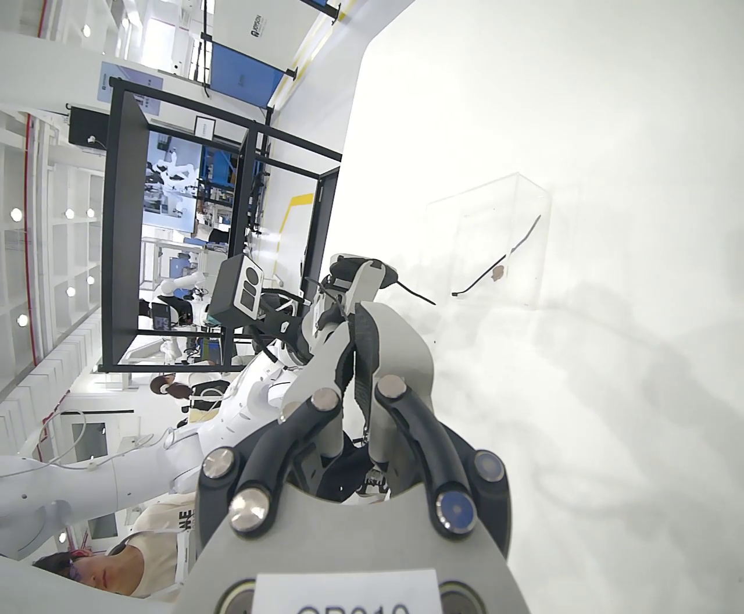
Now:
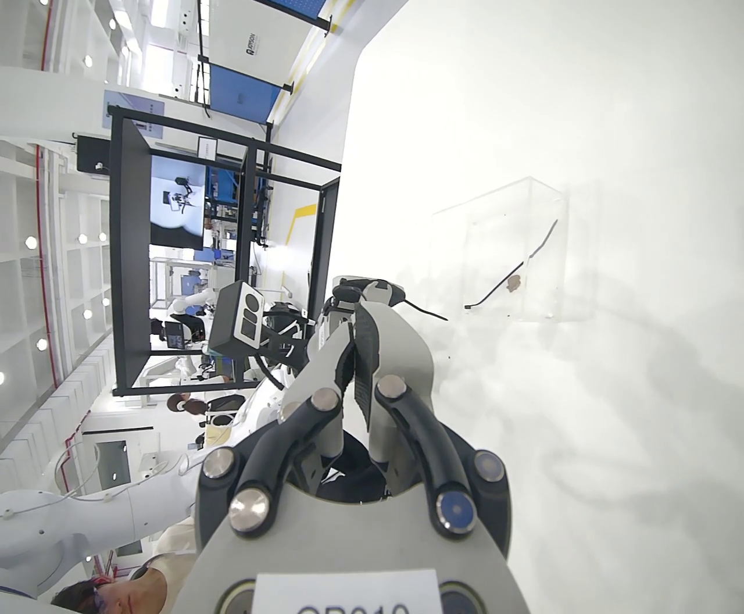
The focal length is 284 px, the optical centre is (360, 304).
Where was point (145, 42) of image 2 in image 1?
[146, 16]
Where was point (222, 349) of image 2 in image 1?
[222, 316]
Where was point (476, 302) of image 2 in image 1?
[463, 290]
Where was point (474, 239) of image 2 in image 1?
[464, 231]
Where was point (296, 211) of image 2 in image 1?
[292, 199]
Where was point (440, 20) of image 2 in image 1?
[447, 20]
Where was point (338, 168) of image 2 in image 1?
[338, 158]
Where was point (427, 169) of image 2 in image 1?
[425, 163]
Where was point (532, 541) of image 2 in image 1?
hidden
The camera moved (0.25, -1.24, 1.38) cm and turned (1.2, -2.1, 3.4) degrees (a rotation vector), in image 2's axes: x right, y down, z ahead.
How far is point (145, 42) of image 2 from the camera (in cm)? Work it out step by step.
Match in image 1: (146, 16)
Lens distortion: too large to triangulate
Depth by eye ≈ 337.2 cm
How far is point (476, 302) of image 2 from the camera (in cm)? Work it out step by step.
Match in image 1: (463, 290)
Lens distortion: small
Without the rotation = (463, 290) rotated by (-1.2, 2.1, -3.4) degrees = (474, 289)
Disparity in y = 289 − 302 = -13 px
Pixels from centre = 289 − 304 = -15 px
Depth = (focal length × move down − pixels from centre × move ahead) ÷ disparity = (284 × (-1.24) − (-15) × 1.38) ÷ (-13) = (-352.16 − (-20.7)) ÷ (-13) = -331.46 ÷ (-13) = 25.5 cm
